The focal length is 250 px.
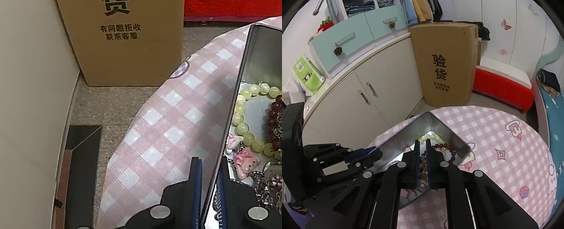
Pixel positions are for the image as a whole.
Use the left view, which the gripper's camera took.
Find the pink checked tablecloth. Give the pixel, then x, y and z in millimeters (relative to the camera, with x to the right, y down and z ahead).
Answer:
[169,122], at (22, 7, 197)

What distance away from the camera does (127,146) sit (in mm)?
192

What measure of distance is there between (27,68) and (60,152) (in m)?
0.366

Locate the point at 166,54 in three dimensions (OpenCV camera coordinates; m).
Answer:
(0.097, -0.238, 0.969)

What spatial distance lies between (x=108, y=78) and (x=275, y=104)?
0.984 m

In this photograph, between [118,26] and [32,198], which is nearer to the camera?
[32,198]

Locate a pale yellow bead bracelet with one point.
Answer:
(242, 110)

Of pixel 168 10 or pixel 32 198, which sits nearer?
pixel 32 198

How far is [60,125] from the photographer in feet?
3.069

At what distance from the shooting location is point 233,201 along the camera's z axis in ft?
0.278

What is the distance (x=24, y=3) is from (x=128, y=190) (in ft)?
2.241

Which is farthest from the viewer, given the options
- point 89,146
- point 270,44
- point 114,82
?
point 114,82

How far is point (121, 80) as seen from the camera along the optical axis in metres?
1.116

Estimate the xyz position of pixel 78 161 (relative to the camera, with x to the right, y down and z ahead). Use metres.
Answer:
(-0.258, 0.186, 0.978)

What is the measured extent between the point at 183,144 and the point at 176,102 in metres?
0.039

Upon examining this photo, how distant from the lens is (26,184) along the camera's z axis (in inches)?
26.43

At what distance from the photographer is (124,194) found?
17.1 cm

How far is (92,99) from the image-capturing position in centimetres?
113.3

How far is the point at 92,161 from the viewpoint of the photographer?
3.189ft
